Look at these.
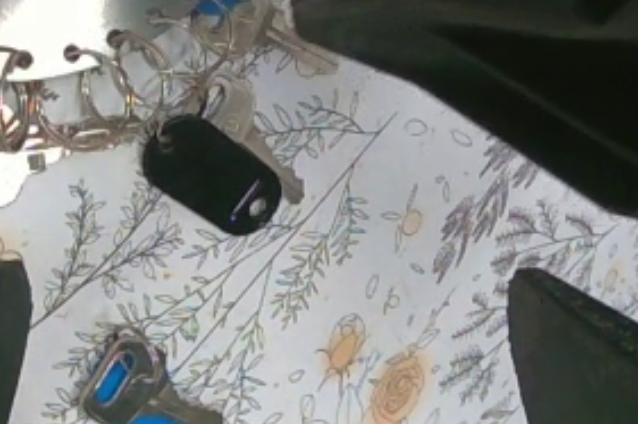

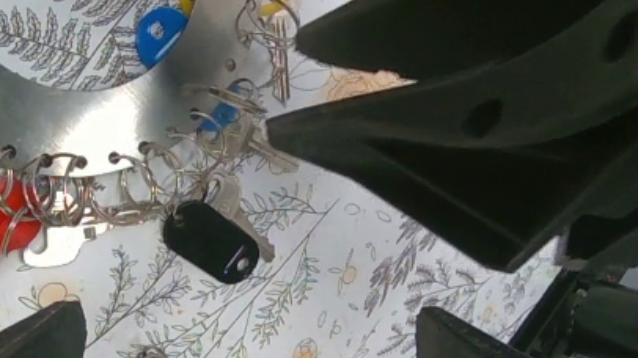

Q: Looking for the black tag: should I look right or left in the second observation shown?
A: left
